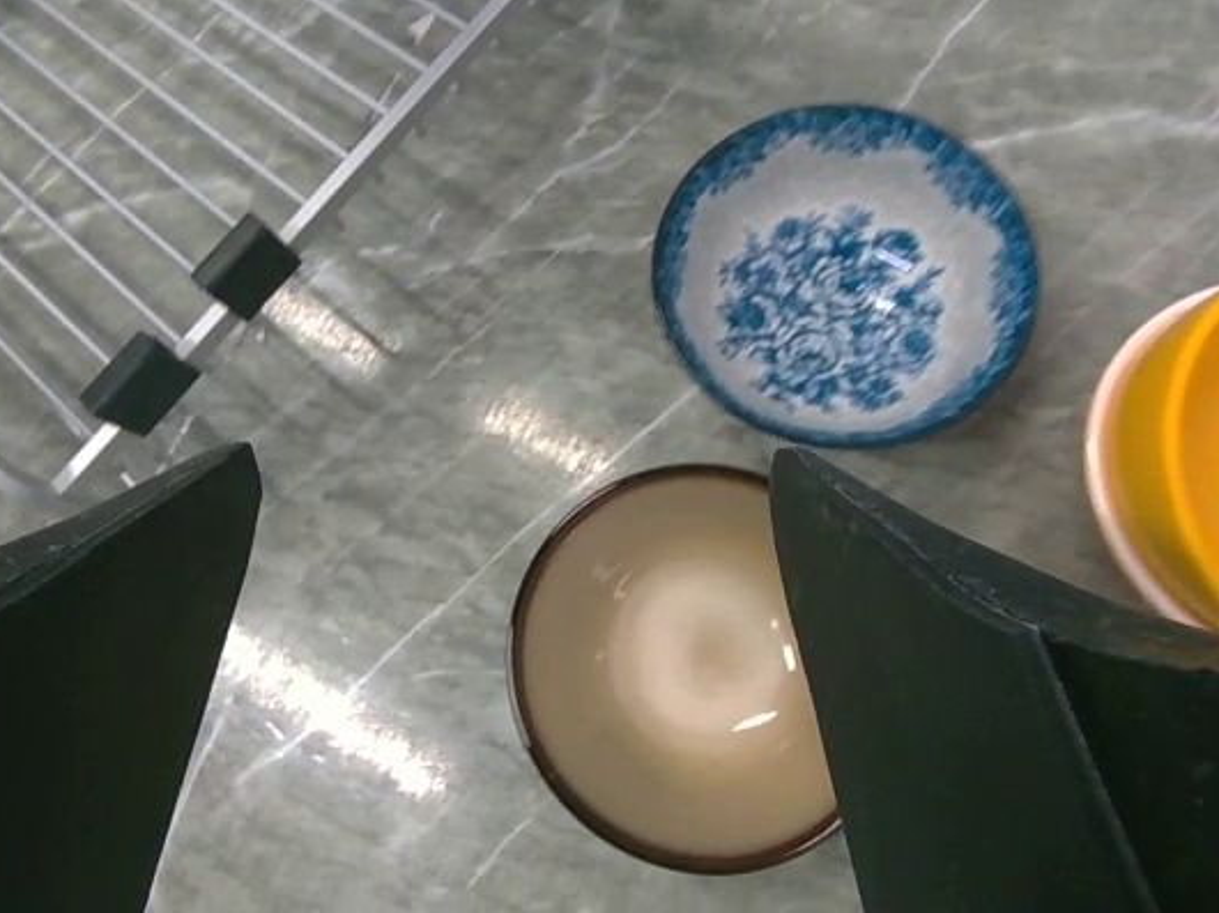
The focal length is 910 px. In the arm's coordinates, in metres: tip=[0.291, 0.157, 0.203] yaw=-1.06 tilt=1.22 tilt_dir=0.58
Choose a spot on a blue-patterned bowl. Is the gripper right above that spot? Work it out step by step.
Blue-patterned bowl: pixel (847, 267)
Going straight down, the gripper lands at: (624, 570)
Error right in the picture ≈ 0.084 m
Error up in the picture ≈ 0.109 m
Picture right, in the arm's axes = (cos(yaw), sin(yaw)) = (cos(-1.06), sin(-1.06)) = (0.489, -0.872)
Picture up, in the arm's axes = (-sin(yaw), cos(yaw)) = (0.872, 0.489)
Move = error right × picture right + error up × picture up = 0.084 × (0.489, -0.872) + 0.109 × (0.872, 0.489) = (0.136, -0.020) m
New position = tip + move = (0.291, 0.157) + (0.136, -0.020) = (0.427, 0.137) m
Length of the move = √(0.136² + (-0.020)²) = 0.137 m
Lined up (within 0.02 m)? 0.137 ≥ 0.02, so no
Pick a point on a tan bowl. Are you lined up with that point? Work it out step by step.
Tan bowl: pixel (663, 704)
Going straight down, the gripper lands at: (624, 570)
Error right in the picture ≈ 0.008 m
Error up in the picture ≈ -0.042 m
Picture right, in the arm's axes = (cos(yaw), sin(yaw)) = (cos(-1.06), sin(-1.06)) = (0.489, -0.872)
Picture up, in the arm's axes = (-sin(yaw), cos(yaw)) = (0.872, 0.489)
Move = error right × picture right + error up × picture up = 0.008 × (0.489, -0.872) + (-0.042) × (0.872, 0.489) = (-0.033, -0.028) m
New position = tip + move = (0.291, 0.157) + (-0.033, -0.028) = (0.258, 0.129) m
Length of the move = √((-0.033)² + (-0.028)²) = 0.043 m
Lined up (within 0.02 m)? 0.043 ≥ 0.02, so no
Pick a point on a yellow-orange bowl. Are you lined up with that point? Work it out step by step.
Yellow-orange bowl: pixel (1208, 555)
Going straight down, the gripper lands at: (624, 570)
Error right in the picture ≈ 0.151 m
Error up in the picture ≈ -0.005 m
Picture right, in the arm's axes = (cos(yaw), sin(yaw)) = (cos(-1.06), sin(-1.06)) = (0.489, -0.872)
Picture up, in the arm's axes = (-sin(yaw), cos(yaw)) = (0.872, 0.489)
Move = error right × picture right + error up × picture up = 0.151 × (0.489, -0.872) + (-0.005) × (0.872, 0.489) = (0.069, -0.134) m
New position = tip + move = (0.291, 0.157) + (0.069, -0.134) = (0.360, 0.023) m
Length of the move = √(0.069² + (-0.134)²) = 0.151 m
Lined up (within 0.02 m)? 0.151 ≥ 0.02, so no
